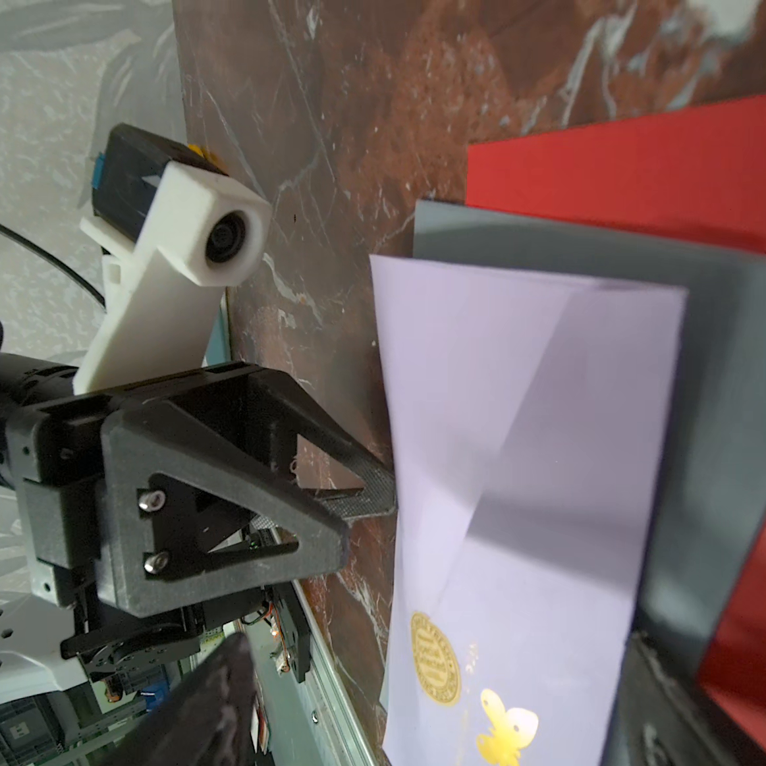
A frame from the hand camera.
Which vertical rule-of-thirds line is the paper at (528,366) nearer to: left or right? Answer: right
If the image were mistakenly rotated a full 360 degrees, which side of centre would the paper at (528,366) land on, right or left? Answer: right
